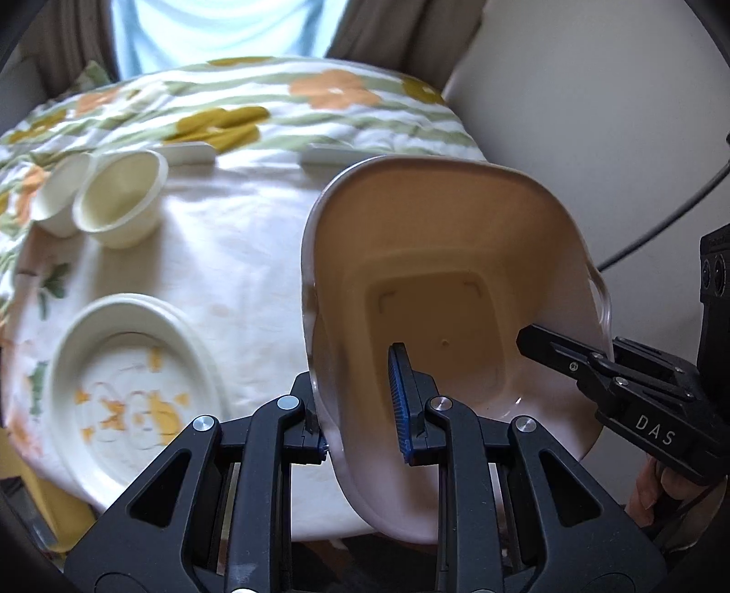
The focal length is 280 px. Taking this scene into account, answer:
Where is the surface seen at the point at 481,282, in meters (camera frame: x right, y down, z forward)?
(0.074, 0.001, 0.171)

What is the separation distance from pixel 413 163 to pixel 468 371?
0.389 ft

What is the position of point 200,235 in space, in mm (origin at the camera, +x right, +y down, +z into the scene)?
(-183, -50, 269)

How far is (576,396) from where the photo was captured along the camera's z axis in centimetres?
12.0

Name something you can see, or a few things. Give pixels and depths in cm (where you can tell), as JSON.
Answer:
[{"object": "wall", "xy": [593, 114]}, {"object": "flowered quilt", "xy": [256, 105], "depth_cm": 67.1}, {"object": "dark cable", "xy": [665, 224]}, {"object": "cream bowl", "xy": [121, 196]}, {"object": "pink rectangular dish", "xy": [452, 292], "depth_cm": 16.4}, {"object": "table", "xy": [247, 256], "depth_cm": 27.6}]

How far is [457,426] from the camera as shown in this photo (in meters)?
0.067

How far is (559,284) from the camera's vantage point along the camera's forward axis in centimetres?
14.1

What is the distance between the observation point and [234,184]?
308 millimetres

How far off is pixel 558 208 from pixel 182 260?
1.076ft

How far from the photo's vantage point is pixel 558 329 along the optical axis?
14.1cm

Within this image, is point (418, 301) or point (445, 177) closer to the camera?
point (445, 177)

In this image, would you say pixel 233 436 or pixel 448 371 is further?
pixel 448 371

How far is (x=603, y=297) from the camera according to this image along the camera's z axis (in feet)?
0.397

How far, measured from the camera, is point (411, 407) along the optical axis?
0.259ft

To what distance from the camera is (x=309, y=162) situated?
13.34 inches

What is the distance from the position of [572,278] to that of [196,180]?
0.394 meters

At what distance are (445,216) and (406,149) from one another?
707 mm

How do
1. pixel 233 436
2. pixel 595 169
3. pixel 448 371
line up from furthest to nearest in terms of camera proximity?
pixel 595 169 → pixel 448 371 → pixel 233 436
